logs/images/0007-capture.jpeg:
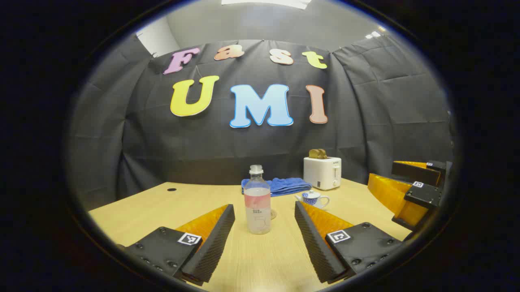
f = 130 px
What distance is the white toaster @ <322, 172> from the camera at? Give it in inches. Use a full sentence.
Seen from the camera, the white toaster @ <322, 172> lies at a depth of 21.8 inches.
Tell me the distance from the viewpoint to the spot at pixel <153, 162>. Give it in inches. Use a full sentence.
The photo places the spot at pixel <153, 162> at a depth of 27.9 inches.
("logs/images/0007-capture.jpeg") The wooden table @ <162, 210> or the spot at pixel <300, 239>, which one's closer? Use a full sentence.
Of the spot at pixel <300, 239> and the wooden table @ <162, 210>, the lower depth value goes to the spot at pixel <300, 239>.
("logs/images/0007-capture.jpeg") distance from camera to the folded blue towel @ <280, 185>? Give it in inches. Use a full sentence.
The estimated depth of the folded blue towel @ <280, 185> from the camera is 24.5 inches.
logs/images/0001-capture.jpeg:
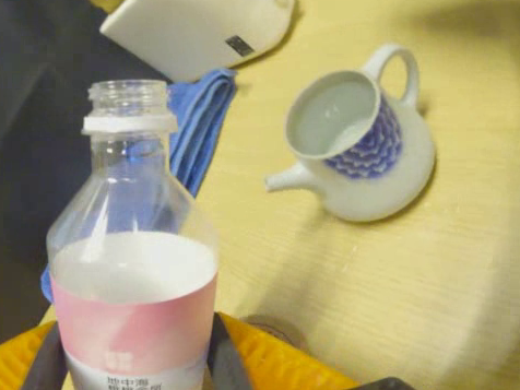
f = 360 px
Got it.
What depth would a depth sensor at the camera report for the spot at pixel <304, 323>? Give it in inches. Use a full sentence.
The spot at pixel <304, 323> has a depth from the camera of 8.3 inches.
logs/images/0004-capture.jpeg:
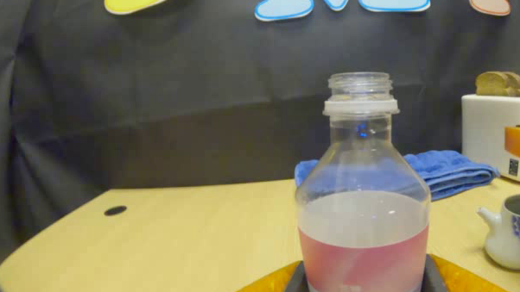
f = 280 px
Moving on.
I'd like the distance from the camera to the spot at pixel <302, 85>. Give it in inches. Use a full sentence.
The spot at pixel <302, 85> is at a depth of 21.1 inches.
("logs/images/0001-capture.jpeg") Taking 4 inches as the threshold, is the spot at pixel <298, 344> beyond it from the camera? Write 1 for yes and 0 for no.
1
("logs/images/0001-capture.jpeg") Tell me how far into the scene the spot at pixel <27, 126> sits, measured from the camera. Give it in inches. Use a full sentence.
As far as I can tell, the spot at pixel <27, 126> is 14.3 inches from the camera.
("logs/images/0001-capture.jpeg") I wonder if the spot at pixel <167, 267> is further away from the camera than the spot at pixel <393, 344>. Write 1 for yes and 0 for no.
0
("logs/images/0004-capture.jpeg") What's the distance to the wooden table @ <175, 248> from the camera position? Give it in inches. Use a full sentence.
The wooden table @ <175, 248> has a depth from the camera of 14.4 inches.
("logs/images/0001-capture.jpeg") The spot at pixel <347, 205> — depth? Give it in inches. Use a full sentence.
The scene depth at the spot at pixel <347, 205> is 7.8 inches.
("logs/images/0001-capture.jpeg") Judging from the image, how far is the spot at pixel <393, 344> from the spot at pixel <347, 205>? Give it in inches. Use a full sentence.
Going straight from the spot at pixel <393, 344> to the spot at pixel <347, 205> covers 3.7 inches.
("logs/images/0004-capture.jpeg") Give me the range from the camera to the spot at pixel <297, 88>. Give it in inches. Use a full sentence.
In camera coordinates, the spot at pixel <297, 88> has a depth of 21.2 inches.
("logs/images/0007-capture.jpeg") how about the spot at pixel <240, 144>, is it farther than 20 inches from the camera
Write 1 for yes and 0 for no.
1
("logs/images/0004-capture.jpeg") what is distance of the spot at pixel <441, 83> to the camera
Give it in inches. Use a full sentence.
Looking through the camera, the spot at pixel <441, 83> is about 18.5 inches away.
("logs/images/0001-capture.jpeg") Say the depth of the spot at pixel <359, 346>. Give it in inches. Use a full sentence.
The camera sees the spot at pixel <359, 346> at a depth of 7.3 inches.
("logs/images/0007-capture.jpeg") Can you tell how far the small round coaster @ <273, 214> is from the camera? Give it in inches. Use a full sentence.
The depth of the small round coaster @ <273, 214> is 14.9 inches.
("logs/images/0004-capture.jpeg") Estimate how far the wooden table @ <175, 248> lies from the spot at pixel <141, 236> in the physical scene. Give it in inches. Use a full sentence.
The estimated distance from the wooden table @ <175, 248> to the spot at pixel <141, 236> is 3.6 inches.
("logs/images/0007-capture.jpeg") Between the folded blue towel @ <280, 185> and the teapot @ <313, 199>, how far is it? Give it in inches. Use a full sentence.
The actual distance between the teapot @ <313, 199> and the folded blue towel @ <280, 185> is close to 11.0 inches.
